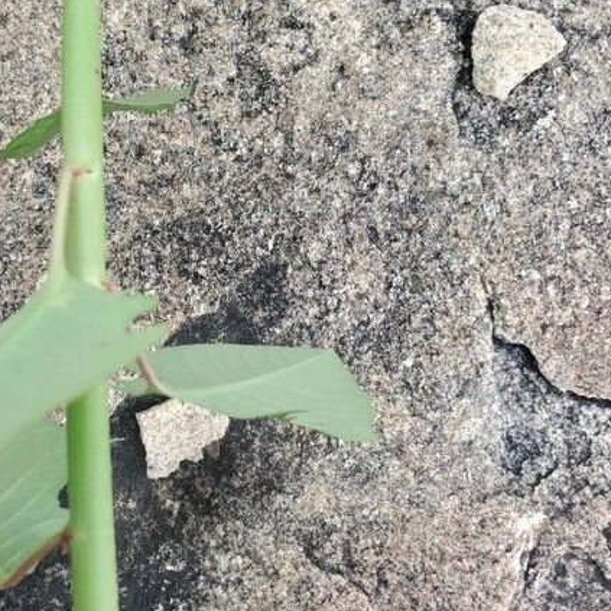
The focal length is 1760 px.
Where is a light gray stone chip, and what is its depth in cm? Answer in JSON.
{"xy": [512, 48], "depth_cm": 45.5}
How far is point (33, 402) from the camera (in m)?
0.258
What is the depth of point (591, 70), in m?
0.455
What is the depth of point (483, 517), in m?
0.440
